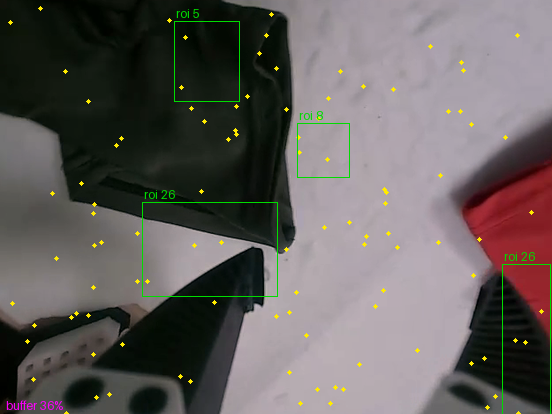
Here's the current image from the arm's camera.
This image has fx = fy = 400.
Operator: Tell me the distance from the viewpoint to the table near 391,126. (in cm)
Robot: ~23.2 centimetres.
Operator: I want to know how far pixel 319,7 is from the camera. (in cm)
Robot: ~21.1 centimetres.
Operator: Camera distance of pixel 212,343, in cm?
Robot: ~9.1 centimetres.
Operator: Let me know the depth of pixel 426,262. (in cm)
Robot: ~25.8 centimetres.
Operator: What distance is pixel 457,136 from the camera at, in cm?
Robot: ~23.7 centimetres.
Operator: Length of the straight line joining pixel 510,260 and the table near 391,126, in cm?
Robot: ~11.0 centimetres.
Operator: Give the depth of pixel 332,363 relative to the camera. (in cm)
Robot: ~26.9 centimetres.
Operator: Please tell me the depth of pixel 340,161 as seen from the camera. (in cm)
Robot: ~23.5 centimetres.
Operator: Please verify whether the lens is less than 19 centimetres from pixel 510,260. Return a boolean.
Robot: False
